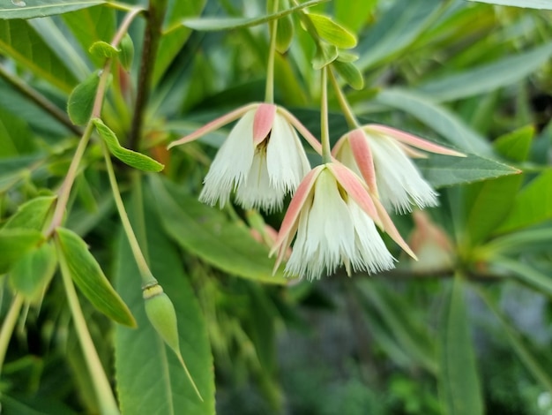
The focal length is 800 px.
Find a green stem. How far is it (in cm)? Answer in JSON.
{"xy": [126, 222], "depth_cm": 16.8}
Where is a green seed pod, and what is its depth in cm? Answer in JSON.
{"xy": [161, 314], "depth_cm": 16.4}
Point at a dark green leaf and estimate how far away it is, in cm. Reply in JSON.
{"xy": [212, 234], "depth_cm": 23.2}
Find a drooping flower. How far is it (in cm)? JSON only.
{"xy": [256, 156], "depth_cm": 18.2}
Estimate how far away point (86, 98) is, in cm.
17.5
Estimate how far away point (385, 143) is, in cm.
18.7
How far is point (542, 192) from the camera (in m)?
0.28
